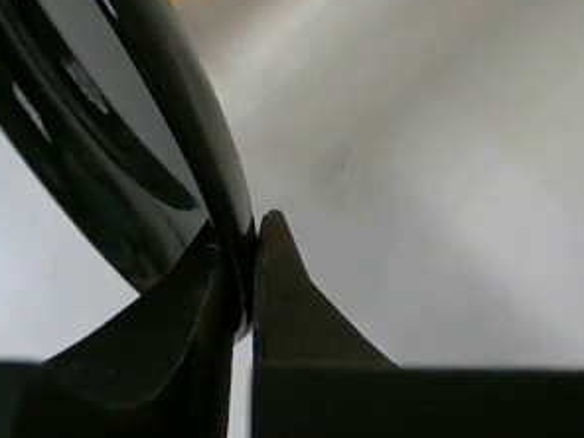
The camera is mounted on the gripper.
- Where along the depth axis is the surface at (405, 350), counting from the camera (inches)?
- 17.0 inches
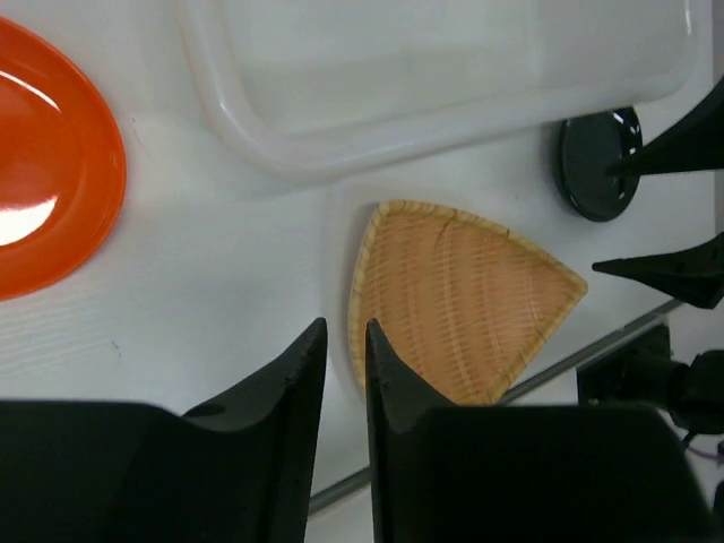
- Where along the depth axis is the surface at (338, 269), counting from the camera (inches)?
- 13.9 inches
